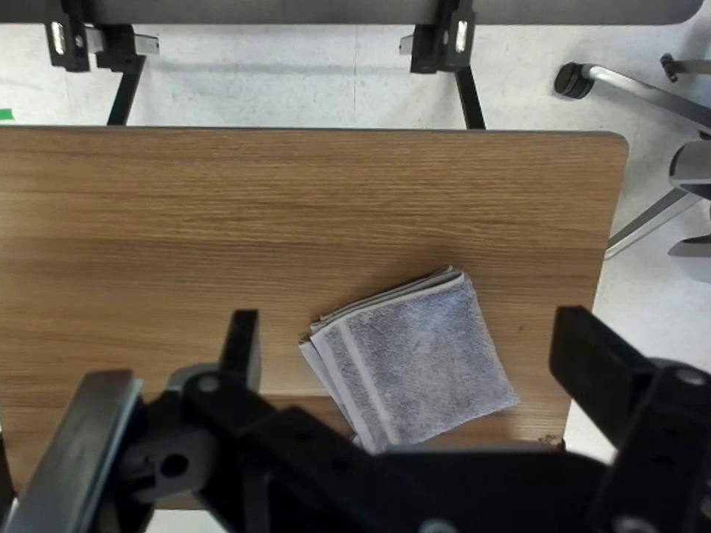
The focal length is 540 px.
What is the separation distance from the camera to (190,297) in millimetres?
556

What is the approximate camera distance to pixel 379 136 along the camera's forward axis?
50.8cm

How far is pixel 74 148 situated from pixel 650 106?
1.159 meters

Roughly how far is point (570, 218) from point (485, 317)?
5.12 inches

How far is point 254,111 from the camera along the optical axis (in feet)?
3.841

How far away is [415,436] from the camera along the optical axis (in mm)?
612

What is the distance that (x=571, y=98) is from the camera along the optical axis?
3.896 feet

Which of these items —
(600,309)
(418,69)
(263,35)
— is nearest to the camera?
(418,69)

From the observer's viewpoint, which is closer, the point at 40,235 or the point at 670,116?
the point at 40,235

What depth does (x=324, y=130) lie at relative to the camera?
1.657ft

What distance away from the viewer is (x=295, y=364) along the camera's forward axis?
0.592 metres

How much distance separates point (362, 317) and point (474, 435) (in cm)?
20.7

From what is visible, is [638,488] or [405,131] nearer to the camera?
[638,488]

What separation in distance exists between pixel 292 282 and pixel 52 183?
0.251 meters

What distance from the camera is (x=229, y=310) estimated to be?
56.4 cm

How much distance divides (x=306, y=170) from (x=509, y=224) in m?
0.205

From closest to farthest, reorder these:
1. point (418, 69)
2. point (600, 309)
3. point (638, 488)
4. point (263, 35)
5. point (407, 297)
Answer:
point (638, 488) < point (418, 69) < point (407, 297) < point (263, 35) < point (600, 309)

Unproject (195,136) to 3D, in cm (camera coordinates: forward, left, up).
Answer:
(49.8, 14.9, 12.1)

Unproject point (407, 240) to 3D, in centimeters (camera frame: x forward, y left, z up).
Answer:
(54.7, -5.1, 2.5)

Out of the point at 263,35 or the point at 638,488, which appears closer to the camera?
the point at 638,488

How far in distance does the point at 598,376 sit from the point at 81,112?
1.258m

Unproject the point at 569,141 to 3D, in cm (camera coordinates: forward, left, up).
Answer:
(51.9, -19.7, 11.6)

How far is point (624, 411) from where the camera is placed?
132mm
